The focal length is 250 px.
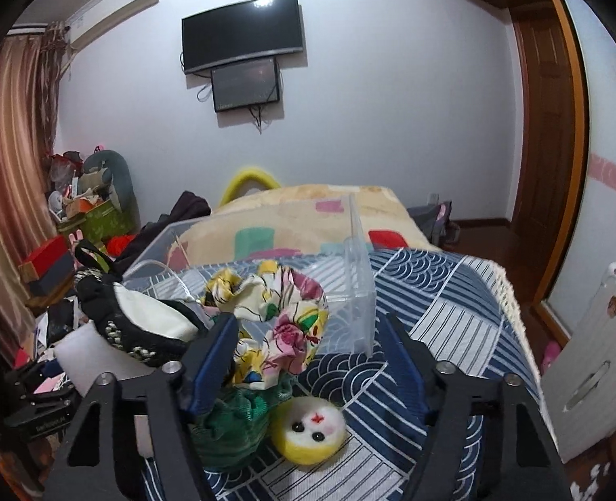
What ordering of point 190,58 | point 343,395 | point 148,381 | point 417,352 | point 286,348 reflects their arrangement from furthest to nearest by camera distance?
point 190,58 > point 343,395 > point 286,348 > point 417,352 > point 148,381

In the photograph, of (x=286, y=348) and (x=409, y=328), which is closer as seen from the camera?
(x=286, y=348)

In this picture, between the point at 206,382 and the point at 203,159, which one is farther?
the point at 203,159

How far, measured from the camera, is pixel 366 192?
0.85m

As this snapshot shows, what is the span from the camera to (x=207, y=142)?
1.40 metres

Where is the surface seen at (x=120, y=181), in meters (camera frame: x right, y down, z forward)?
(-1.290, -0.486, 1.315)

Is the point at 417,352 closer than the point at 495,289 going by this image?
Yes

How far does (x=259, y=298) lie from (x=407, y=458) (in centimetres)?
14.9

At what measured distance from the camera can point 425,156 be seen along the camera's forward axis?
1507mm

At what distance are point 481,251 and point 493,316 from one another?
1700 mm

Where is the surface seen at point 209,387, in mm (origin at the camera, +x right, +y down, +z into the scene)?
(-33, 45, 69)

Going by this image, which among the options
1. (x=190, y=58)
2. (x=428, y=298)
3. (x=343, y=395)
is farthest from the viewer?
(x=190, y=58)

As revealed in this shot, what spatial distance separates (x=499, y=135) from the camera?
1391 mm

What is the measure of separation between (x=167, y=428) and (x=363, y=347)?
169 millimetres

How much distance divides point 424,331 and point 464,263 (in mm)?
120

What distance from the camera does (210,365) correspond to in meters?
0.07

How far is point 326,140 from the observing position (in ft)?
4.75

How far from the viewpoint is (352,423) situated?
146mm

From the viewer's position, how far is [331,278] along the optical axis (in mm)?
277

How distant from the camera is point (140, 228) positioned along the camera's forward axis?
1.64m

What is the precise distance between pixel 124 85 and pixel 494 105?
8.917 feet

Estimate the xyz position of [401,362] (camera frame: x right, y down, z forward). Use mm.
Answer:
(35, 41, 81)

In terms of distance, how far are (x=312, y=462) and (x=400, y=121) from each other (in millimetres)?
1707
